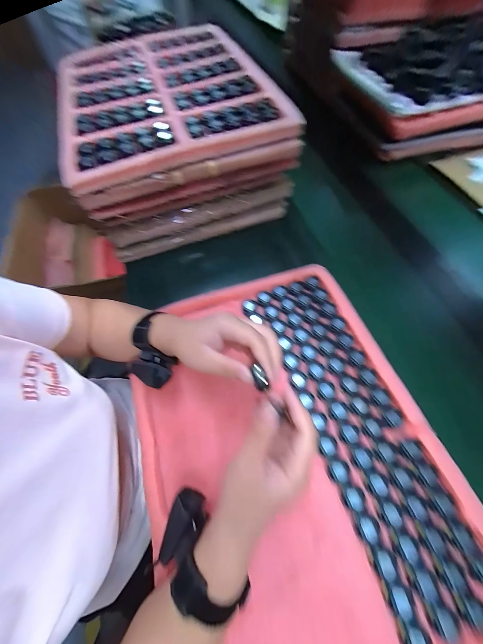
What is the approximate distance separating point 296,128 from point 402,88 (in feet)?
1.687

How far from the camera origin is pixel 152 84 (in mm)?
472

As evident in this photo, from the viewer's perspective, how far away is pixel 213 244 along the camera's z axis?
0.524 m

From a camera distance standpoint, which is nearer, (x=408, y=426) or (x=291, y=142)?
(x=408, y=426)

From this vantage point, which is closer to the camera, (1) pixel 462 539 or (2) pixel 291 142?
(1) pixel 462 539

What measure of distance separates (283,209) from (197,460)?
0.511 m

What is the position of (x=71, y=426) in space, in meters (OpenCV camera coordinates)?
(-0.180, 0.111, 0.242)

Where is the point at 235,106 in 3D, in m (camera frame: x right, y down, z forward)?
(-0.011, -0.388, 0.409)

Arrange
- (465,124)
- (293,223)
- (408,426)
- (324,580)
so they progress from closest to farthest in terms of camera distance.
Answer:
(324,580)
(408,426)
(293,223)
(465,124)

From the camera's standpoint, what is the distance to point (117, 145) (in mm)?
364

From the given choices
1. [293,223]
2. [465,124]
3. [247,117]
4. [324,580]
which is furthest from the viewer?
[465,124]

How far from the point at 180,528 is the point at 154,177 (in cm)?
46.1

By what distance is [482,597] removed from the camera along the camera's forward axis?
241mm

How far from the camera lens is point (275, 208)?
19.84 inches

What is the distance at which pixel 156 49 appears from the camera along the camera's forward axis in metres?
0.582

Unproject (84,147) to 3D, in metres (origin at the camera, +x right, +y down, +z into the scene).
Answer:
(-0.252, -0.280, 0.367)

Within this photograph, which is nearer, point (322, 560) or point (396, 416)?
point (322, 560)

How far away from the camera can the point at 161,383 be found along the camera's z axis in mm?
292

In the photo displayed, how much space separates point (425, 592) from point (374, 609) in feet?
0.188

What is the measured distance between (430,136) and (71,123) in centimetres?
86.2

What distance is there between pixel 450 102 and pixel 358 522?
915 mm

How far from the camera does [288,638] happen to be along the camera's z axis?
9.13 inches

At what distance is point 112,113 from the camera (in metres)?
0.415
